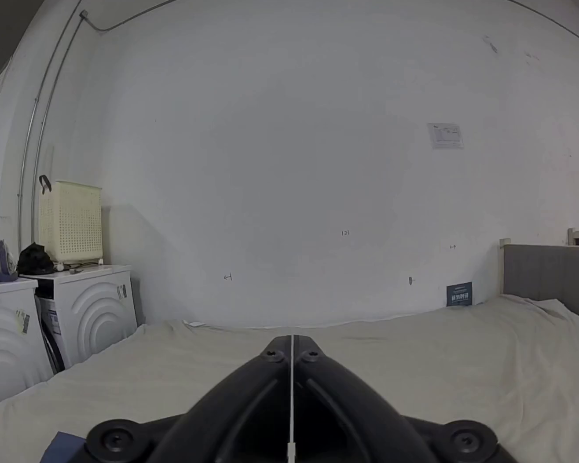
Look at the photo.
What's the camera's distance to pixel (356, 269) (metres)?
about 1.256 metres

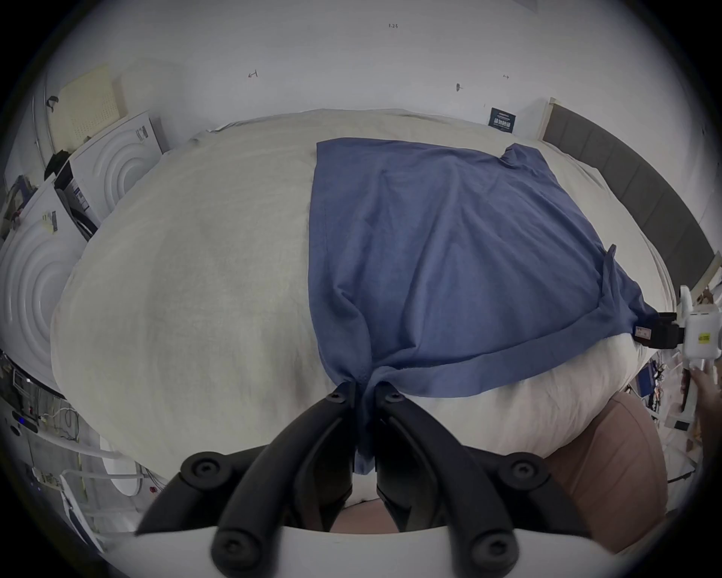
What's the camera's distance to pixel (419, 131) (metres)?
about 0.483 metres

